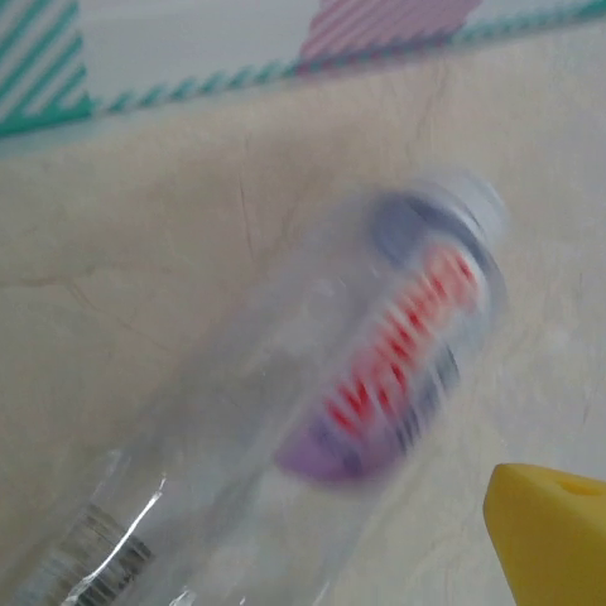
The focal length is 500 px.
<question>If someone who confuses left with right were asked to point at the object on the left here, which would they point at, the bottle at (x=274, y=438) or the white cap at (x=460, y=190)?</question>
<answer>The white cap</answer>
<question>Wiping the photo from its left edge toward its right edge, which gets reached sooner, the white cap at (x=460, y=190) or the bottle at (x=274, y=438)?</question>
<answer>The bottle</answer>
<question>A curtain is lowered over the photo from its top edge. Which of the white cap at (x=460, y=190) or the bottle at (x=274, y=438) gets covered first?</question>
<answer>The white cap</answer>
